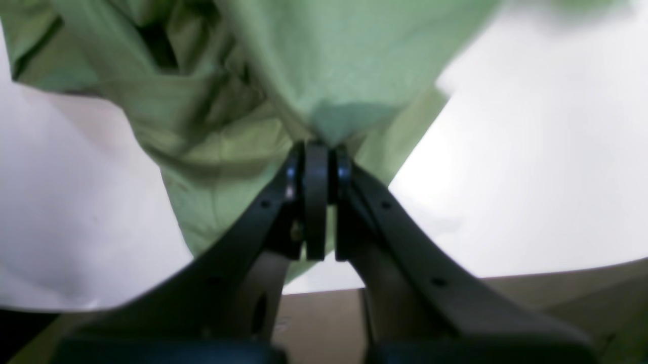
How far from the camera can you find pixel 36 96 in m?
0.206

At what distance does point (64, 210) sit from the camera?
9.36 inches

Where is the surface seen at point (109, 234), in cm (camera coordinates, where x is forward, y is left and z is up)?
(24.7, 19.4, -4.7)

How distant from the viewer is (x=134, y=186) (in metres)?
0.232

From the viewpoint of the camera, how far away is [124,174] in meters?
0.228

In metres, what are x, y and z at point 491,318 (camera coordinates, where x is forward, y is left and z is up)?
(0.047, -0.028, -0.023)

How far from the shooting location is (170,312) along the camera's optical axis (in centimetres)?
4.8

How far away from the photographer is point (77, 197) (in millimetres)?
234

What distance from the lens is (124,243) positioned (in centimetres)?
25.1

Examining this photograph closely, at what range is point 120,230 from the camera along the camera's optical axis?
246mm

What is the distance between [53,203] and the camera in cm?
23.5
